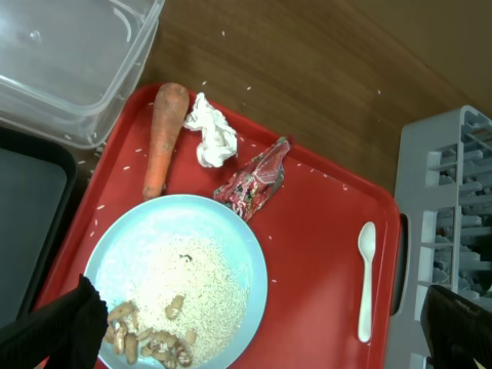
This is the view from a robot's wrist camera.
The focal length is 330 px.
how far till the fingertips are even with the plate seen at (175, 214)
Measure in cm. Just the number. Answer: 23.1
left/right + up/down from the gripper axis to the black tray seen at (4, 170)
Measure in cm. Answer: left: 23.3, then down: 4.6
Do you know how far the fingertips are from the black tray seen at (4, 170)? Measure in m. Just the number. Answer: 0.310
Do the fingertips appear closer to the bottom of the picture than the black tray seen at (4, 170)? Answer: yes
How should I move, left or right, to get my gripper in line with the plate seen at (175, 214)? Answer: left
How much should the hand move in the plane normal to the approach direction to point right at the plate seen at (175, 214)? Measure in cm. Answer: left: 9.3, then down: 11.0
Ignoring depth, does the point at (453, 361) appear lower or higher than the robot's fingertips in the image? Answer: lower
